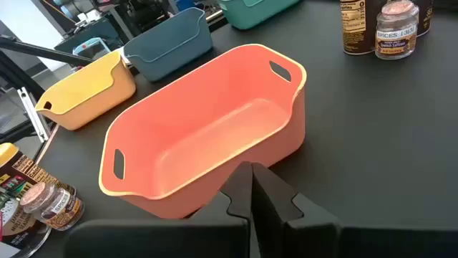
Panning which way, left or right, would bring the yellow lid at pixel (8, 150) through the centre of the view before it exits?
Left.
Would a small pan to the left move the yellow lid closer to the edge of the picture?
No.
